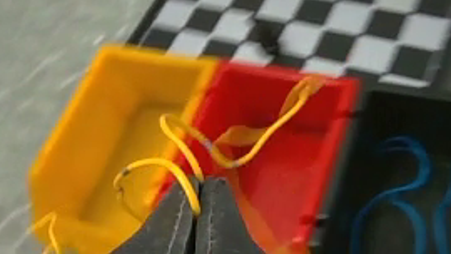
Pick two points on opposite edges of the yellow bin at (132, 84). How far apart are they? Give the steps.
Real size ≈ 18.5 cm
Edges: (62, 246), (160, 51)
Apparent size = √((160 - 62)² + (246 - 51)²) = 218 px
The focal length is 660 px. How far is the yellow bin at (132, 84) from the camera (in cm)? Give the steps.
Distance from the camera = focal length × real size / apparent size = 660 × 18.5 / 218 = 56.0 cm
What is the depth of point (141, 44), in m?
0.672
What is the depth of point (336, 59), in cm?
59.2
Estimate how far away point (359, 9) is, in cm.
61.8
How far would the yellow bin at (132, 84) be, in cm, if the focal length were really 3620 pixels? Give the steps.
Distance from the camera = focal length × real size / apparent size = 3620 × 18.5 / 218 = 307.2 cm
